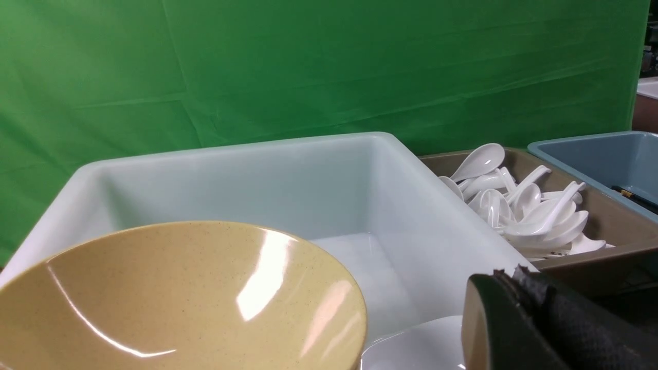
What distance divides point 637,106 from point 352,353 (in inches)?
37.57

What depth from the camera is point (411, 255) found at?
533 mm

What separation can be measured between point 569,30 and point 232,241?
0.594m

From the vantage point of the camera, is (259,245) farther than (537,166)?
No

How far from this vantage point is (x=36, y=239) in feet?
1.334

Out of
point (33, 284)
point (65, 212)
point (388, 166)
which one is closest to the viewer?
point (33, 284)

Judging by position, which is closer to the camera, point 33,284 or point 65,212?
point 33,284

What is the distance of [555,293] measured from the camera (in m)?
0.101

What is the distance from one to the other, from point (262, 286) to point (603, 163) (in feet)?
2.141

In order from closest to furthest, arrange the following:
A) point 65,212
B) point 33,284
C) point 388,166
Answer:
point 33,284, point 65,212, point 388,166

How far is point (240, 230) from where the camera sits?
1.237ft

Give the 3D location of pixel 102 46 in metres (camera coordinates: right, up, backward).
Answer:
(-0.275, 0.174, -0.562)

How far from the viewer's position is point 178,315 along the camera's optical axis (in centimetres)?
35.4

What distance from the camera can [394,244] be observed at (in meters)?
0.589

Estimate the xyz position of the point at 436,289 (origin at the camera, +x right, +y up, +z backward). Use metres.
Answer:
(0.106, -0.099, -0.468)

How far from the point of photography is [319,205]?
65.6cm

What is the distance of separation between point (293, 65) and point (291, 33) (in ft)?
0.135

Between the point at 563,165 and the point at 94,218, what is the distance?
611 mm

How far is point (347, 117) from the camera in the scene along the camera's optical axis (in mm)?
667

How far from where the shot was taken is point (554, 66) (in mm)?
702

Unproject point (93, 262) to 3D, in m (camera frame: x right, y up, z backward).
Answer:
(-0.173, -0.052, -0.341)

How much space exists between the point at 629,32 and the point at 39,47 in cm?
81.4
